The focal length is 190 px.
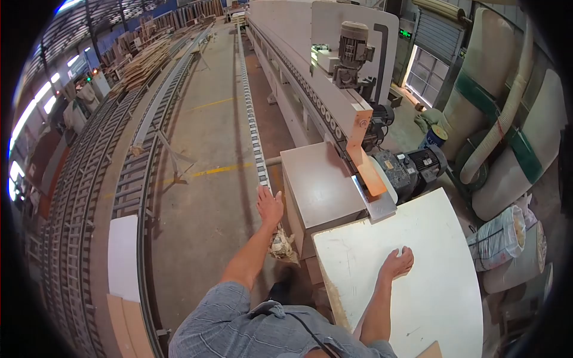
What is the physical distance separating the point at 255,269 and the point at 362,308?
42.3cm

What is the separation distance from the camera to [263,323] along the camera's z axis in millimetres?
224

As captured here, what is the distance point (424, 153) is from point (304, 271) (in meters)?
1.232

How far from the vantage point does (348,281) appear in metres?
0.547

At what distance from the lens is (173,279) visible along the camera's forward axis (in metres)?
1.270

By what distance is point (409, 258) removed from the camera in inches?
20.74

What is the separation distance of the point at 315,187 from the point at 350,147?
26.0 cm

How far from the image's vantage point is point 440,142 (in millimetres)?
1898

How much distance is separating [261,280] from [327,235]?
97.2cm

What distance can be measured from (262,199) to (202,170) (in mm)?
1700

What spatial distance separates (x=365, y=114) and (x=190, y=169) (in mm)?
2149

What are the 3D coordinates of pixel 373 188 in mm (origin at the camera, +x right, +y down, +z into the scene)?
(343, 75, 721)

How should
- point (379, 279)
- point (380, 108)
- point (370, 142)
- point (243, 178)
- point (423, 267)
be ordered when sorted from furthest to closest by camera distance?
1. point (243, 178)
2. point (370, 142)
3. point (380, 108)
4. point (423, 267)
5. point (379, 279)

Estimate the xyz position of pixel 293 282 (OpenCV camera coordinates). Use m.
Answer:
(0.008, 0.884, 1.263)

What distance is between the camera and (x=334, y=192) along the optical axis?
74.0 cm

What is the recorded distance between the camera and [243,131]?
8.248 ft

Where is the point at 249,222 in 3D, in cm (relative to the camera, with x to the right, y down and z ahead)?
(-37.0, 45.5, 155.1)

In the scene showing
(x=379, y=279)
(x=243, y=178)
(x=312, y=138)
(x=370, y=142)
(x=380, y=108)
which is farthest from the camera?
(x=243, y=178)

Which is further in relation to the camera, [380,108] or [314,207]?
[380,108]

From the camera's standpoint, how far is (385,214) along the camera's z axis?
685 millimetres

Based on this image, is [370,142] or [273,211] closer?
[273,211]

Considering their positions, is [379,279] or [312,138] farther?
[312,138]

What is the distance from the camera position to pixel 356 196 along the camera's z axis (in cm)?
72.6
